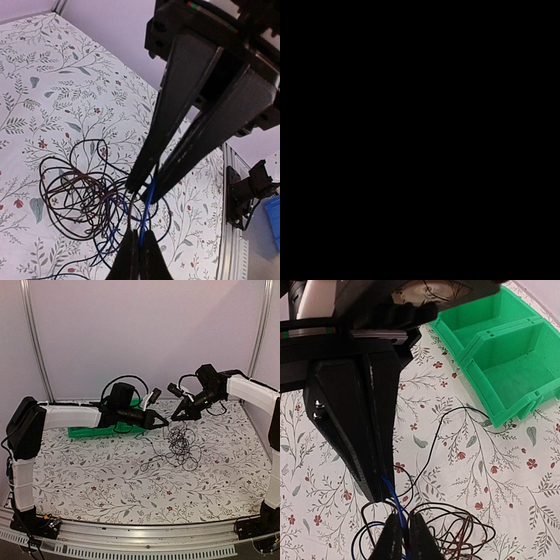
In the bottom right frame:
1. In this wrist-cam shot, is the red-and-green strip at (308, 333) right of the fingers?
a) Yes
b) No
b) No
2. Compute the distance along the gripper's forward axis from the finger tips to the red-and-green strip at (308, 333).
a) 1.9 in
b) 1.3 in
b) 1.3 in
